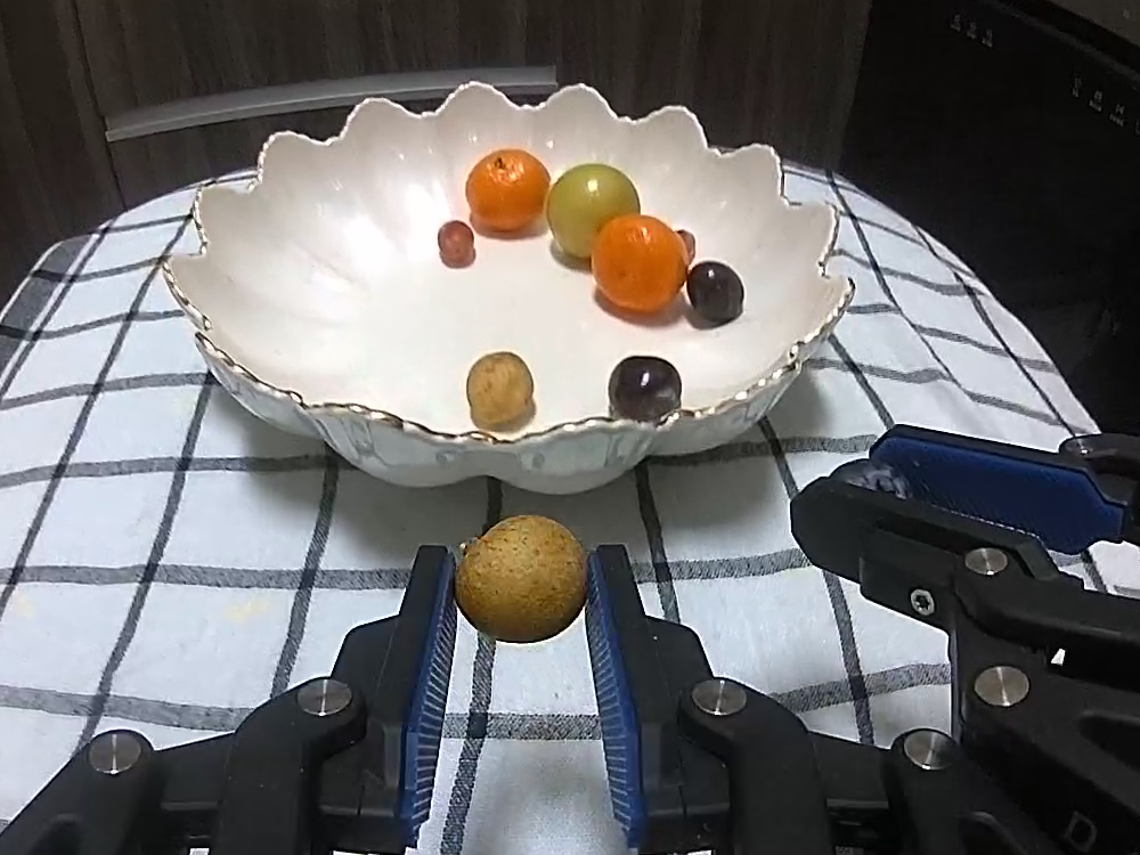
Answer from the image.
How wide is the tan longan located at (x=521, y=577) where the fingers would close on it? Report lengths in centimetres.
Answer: 2
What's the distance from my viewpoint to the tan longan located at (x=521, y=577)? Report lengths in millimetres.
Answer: 111
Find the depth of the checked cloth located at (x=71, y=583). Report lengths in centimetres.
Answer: 21
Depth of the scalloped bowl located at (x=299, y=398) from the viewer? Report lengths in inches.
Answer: 8
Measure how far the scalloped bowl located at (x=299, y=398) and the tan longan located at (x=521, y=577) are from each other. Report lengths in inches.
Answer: 5
